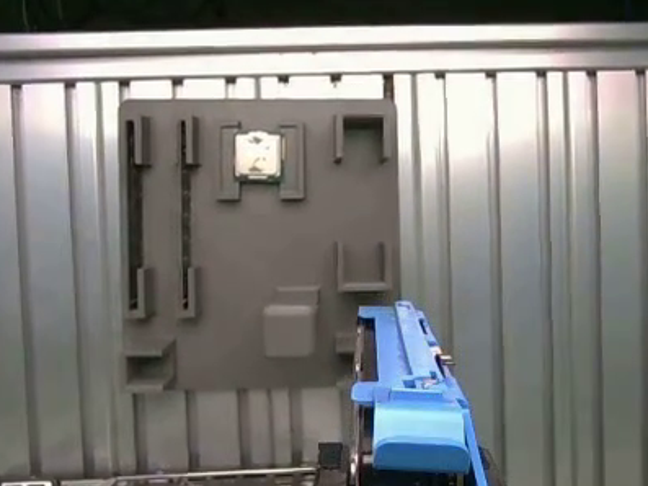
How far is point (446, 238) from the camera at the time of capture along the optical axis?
499mm

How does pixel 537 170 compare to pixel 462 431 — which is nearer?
pixel 462 431

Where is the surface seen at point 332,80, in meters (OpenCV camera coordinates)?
(0.007, -0.125, 0.495)

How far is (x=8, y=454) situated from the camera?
0.514m

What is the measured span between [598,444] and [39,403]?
0.438 metres

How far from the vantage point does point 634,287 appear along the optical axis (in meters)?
0.498

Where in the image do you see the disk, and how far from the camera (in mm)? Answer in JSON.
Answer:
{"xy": [410, 395], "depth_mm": 135}

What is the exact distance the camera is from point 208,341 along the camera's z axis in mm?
499

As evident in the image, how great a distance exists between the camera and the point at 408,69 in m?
0.490

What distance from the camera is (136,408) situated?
1.675ft

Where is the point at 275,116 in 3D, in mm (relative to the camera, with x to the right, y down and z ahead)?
(-36, -95, 483)

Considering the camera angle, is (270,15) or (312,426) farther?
(270,15)

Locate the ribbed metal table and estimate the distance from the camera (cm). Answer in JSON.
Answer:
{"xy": [632, 263], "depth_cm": 49.7}

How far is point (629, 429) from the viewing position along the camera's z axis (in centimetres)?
50.4

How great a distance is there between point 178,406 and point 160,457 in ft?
0.138

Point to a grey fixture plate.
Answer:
(255, 299)

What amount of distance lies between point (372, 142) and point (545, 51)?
0.156 meters

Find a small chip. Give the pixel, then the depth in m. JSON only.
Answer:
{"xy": [255, 157], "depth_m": 0.475}

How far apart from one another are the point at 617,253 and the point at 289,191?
263mm

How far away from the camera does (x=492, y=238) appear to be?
498 millimetres

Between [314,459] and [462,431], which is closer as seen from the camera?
[462,431]
